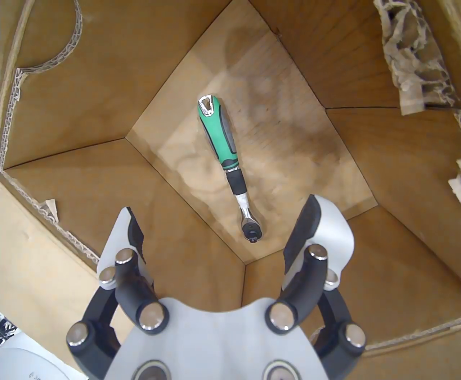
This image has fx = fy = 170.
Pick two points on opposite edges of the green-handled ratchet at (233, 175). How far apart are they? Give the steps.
True size ≈ 20.8 cm
Edges: (205, 95), (256, 241)
Apparent size = √((256 - 205)² + (241 - 95)²) = 155 px
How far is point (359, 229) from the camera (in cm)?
21.8
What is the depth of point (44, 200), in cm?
13.5
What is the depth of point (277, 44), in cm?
17.9
